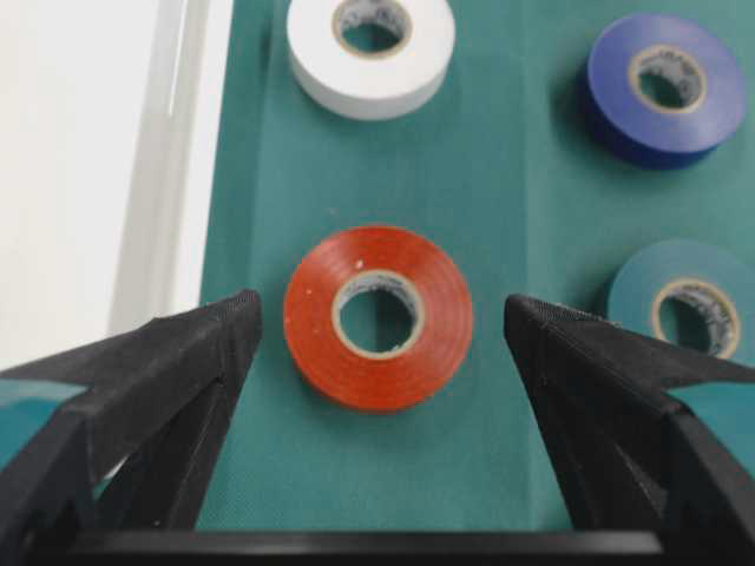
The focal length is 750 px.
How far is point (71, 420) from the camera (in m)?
0.093
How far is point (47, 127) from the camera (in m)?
0.328
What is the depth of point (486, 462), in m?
0.296
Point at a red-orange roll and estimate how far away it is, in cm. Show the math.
Pixel: (391, 375)
Opposite edges: (283, 318), (473, 318)
Apparent span = 473 − 283 = 190 px
True span ≈ 7.5 cm
Depth = focal length × true span ÷ apparent span = 750 × 7.5 ÷ 190 = 29.6 cm
